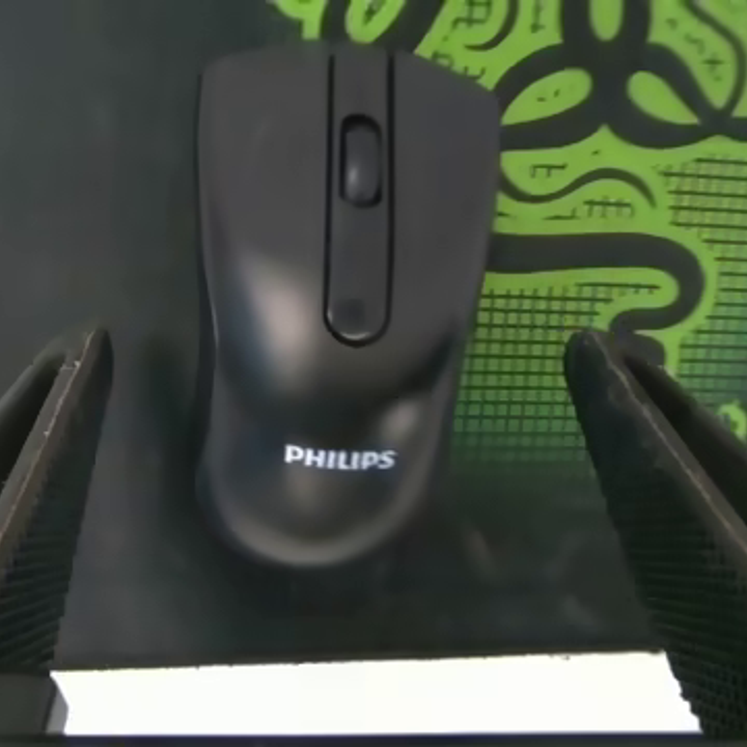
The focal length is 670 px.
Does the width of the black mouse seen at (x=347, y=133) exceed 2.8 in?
nope
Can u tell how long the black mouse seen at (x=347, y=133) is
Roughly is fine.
~4 in
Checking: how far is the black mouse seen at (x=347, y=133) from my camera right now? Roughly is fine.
~5 in
